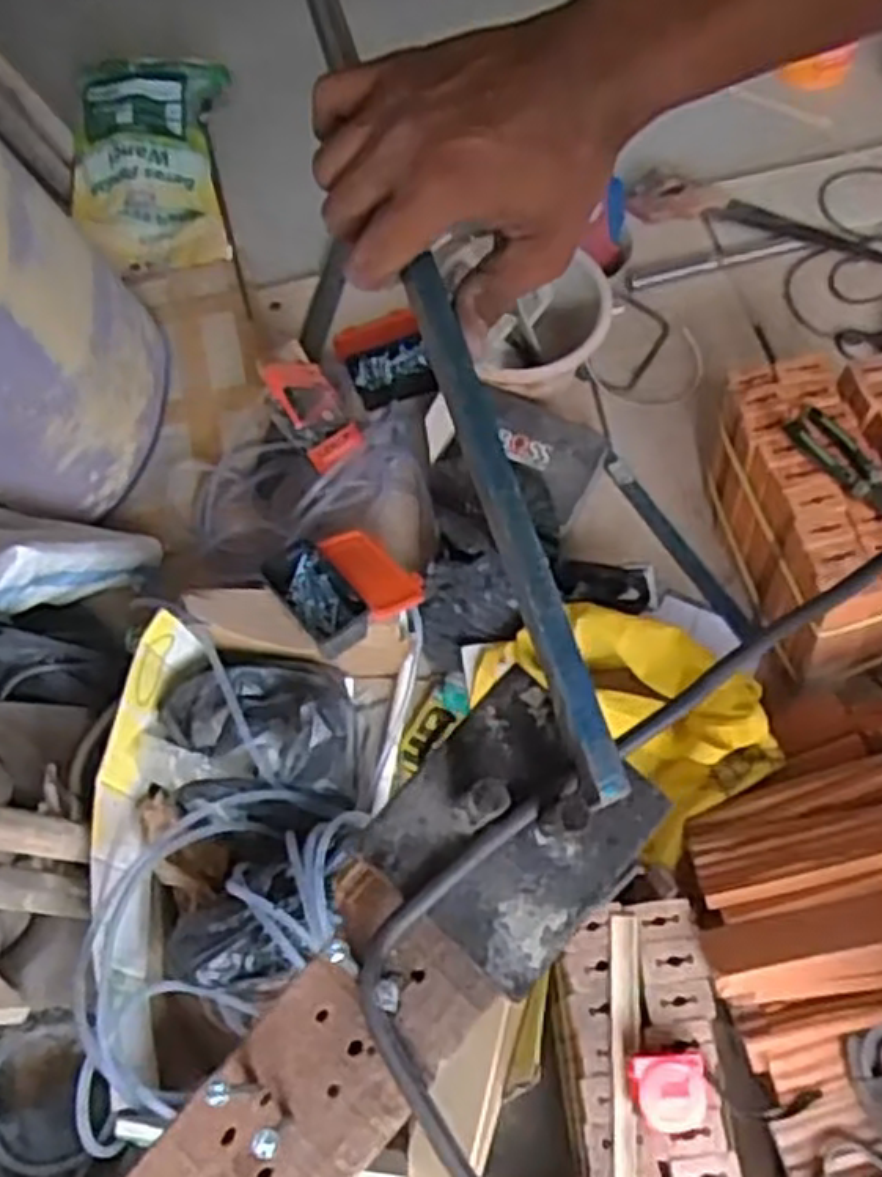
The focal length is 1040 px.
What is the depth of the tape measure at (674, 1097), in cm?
96.1
